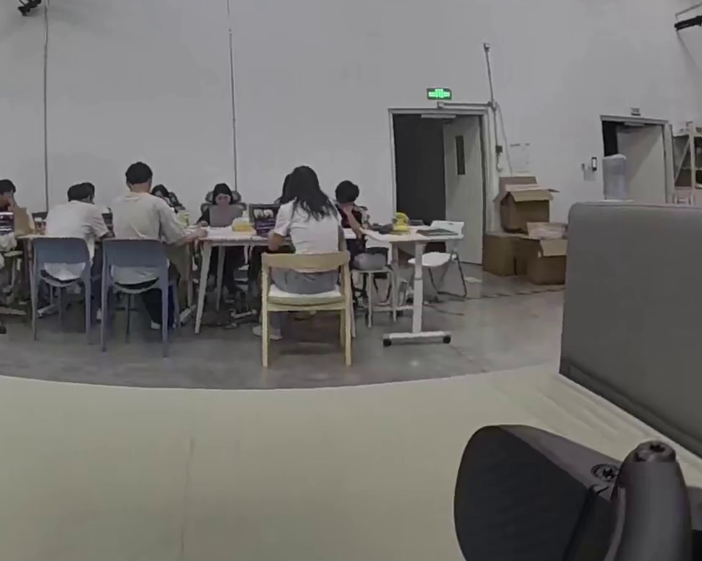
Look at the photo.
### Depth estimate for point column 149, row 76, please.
533.6 centimeters.

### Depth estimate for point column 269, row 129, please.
581.7 centimeters.

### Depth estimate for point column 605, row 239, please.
126.0 centimeters.

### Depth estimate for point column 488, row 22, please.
631.2 centimeters.

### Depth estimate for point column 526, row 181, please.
670.2 centimeters.

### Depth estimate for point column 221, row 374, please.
276.2 centimeters.

